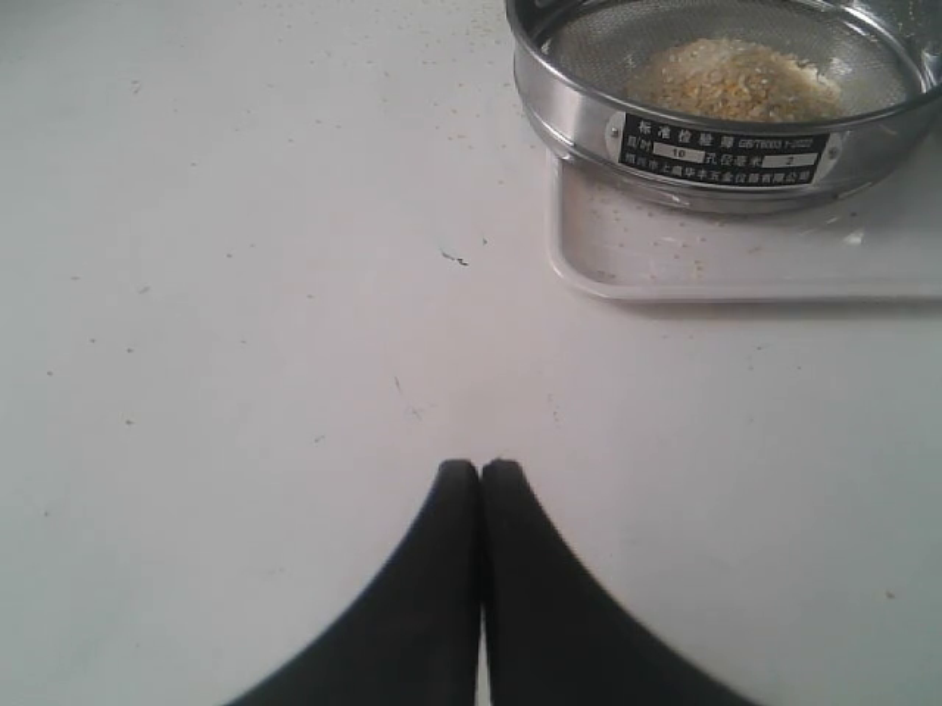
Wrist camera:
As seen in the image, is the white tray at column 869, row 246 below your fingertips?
No.
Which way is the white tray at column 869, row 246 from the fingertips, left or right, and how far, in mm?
Relative to the jaws, the side-to-side position of the white tray at column 869, row 246 is 162 mm right.
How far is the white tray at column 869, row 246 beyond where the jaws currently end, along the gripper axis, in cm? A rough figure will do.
To be level with the white tray at column 869, row 246, the gripper must still advance 19 cm.
